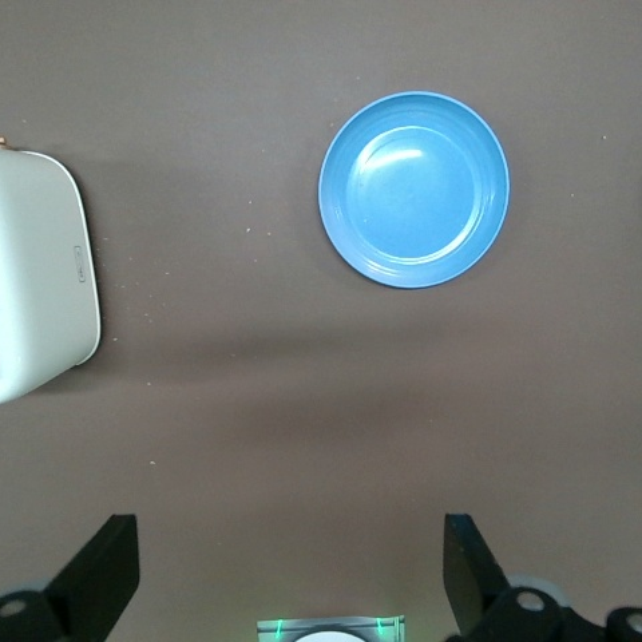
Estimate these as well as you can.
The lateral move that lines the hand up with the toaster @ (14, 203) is 25.2 cm left.
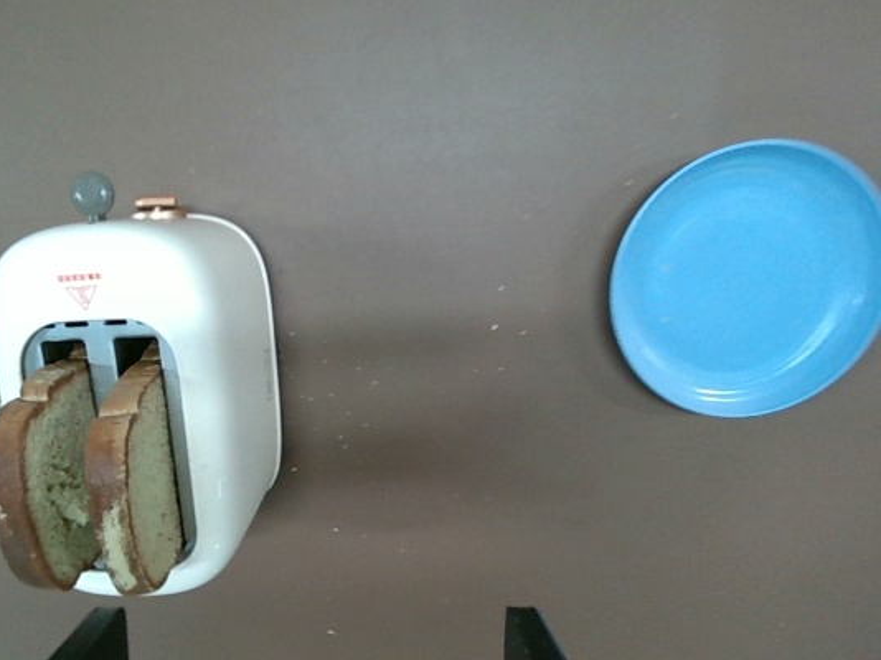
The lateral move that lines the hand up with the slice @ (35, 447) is 14.3 cm left.
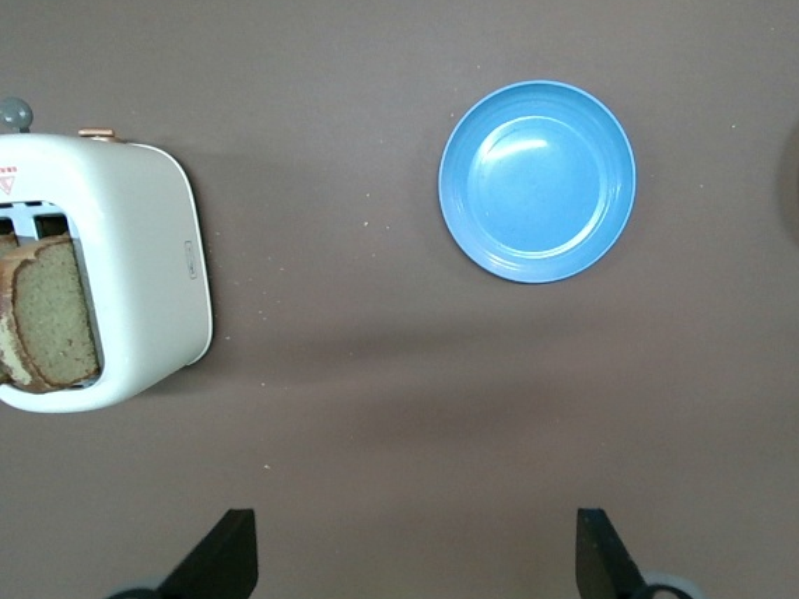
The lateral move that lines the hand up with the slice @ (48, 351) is 27.9 cm left.
